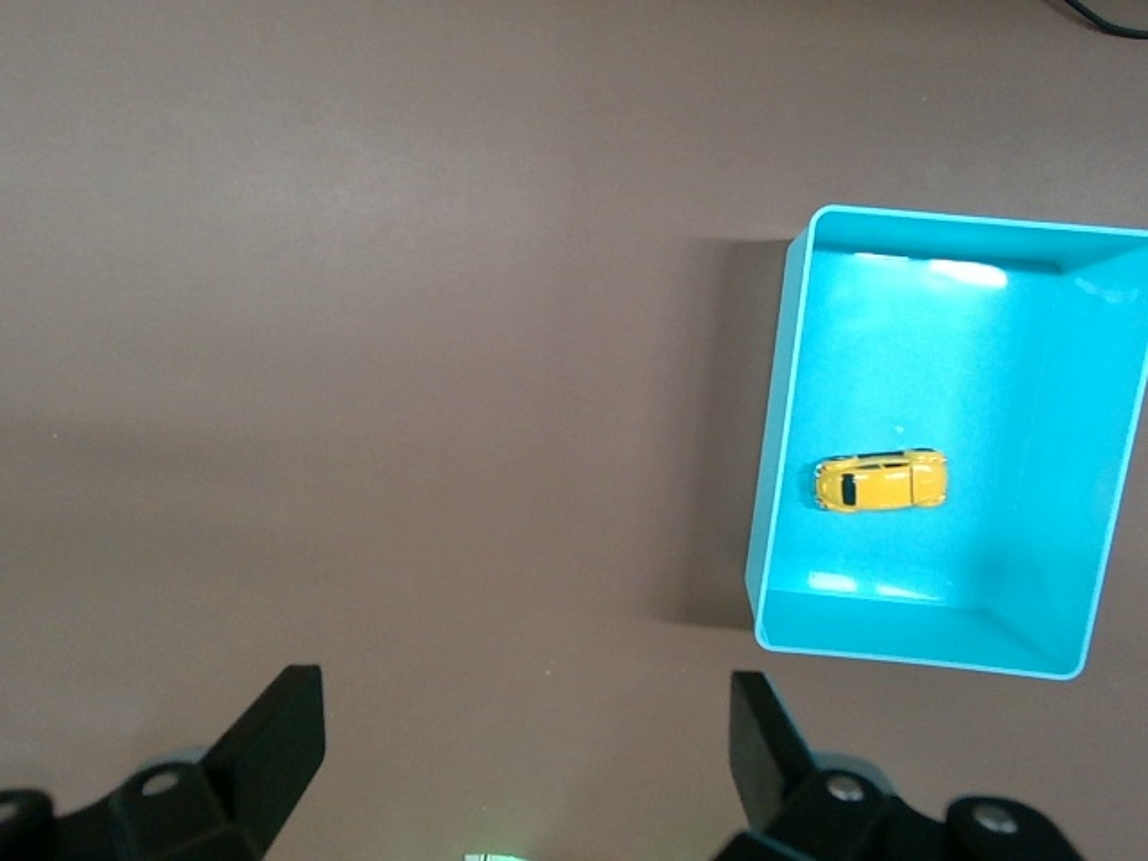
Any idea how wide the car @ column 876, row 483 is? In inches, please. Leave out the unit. 1.7
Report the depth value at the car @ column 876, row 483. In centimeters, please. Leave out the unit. 54.8
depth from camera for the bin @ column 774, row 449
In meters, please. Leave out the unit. 0.526
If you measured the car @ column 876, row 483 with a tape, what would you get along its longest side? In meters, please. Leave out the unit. 0.100
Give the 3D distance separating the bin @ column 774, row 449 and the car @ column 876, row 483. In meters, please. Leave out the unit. 0.094
